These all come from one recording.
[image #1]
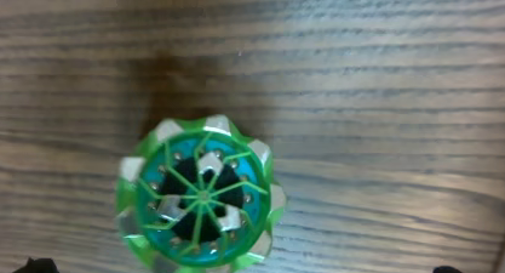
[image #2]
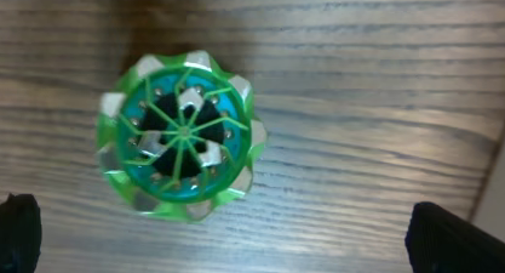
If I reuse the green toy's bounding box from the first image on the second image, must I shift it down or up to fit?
up

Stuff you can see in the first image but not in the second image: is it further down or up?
up

